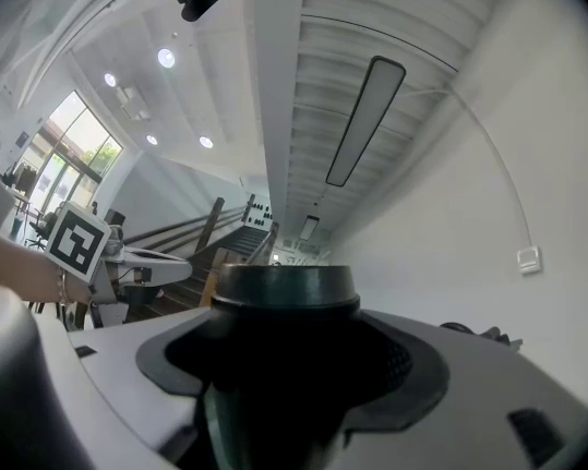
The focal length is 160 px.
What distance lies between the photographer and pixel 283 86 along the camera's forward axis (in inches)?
41.07

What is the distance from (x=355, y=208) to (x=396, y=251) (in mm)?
1548

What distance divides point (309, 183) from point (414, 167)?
1464 millimetres

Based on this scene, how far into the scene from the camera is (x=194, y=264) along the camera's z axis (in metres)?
2.885

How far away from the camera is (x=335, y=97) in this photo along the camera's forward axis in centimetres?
113.5

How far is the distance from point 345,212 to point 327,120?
5.907ft

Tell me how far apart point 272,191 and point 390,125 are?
5.825ft

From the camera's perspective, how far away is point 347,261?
2.468 m

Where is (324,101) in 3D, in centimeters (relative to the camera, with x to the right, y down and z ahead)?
(27.9, -116.5, 119.8)

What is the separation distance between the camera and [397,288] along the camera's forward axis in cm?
113.3

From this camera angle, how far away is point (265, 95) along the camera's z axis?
42.62 inches

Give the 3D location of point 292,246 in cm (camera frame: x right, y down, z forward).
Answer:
(-3.9, 42.4, 578.6)

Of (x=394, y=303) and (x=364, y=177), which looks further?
(x=364, y=177)

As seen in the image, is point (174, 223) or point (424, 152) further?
point (174, 223)

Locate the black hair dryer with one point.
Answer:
(285, 414)

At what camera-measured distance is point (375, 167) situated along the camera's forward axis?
1.765 metres

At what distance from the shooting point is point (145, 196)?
1641 millimetres

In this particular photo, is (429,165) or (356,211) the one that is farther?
(356,211)
